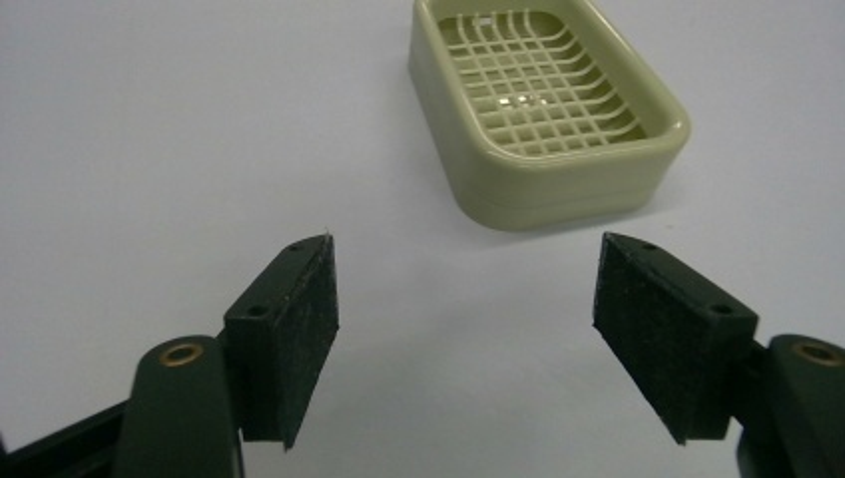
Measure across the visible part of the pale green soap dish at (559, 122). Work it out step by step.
Physical size ≈ 10.0 cm
Edge pixels: (425, 114), (684, 114)
Size in pixels = 684 - 425 = 259 px
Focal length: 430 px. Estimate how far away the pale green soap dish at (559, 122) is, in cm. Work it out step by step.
Depth = focal length * physical size / size in pixels = 430 * 10.0 / 259 = 16.6 cm
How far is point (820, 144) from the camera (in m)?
0.20
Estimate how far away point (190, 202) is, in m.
0.17
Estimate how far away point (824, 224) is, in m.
0.17
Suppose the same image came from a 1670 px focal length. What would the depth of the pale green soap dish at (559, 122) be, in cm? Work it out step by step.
Depth = focal length * physical size / size in pixels = 1670 * 10.0 / 259 = 64.5 cm
